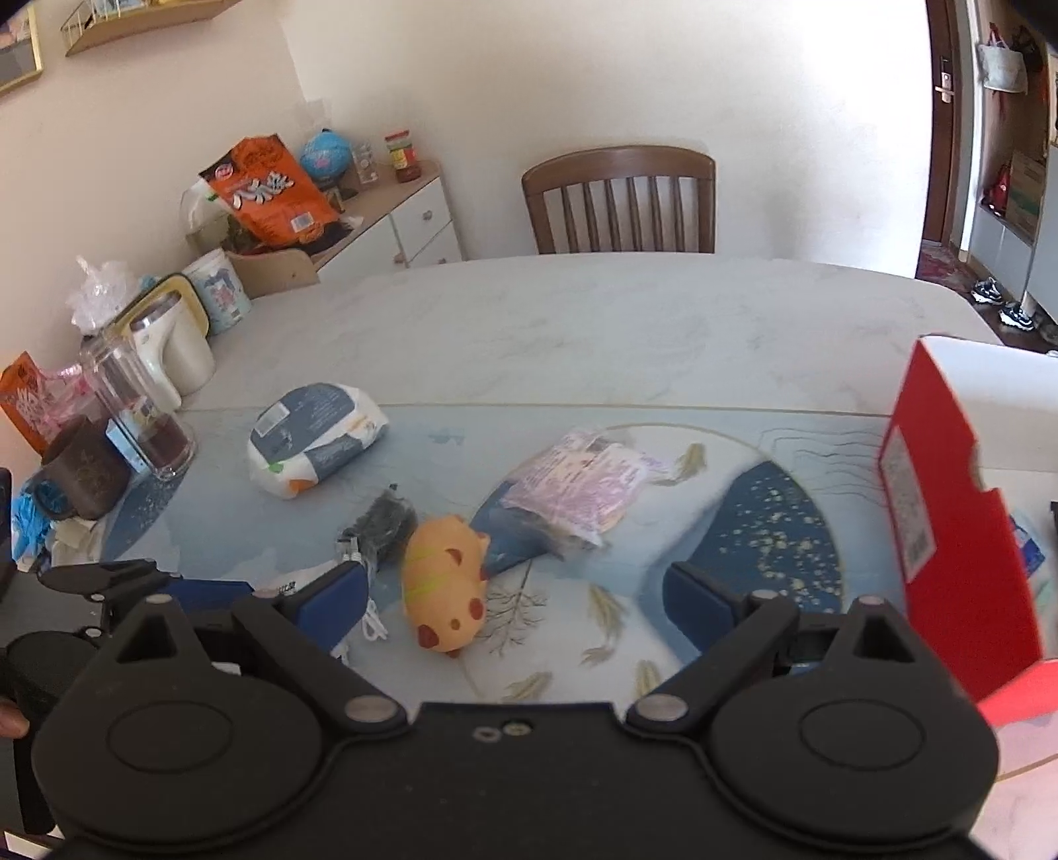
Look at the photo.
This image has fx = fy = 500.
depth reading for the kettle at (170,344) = 53.0 cm
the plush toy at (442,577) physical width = 4.7 cm
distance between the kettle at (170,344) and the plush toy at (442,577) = 54.6 cm
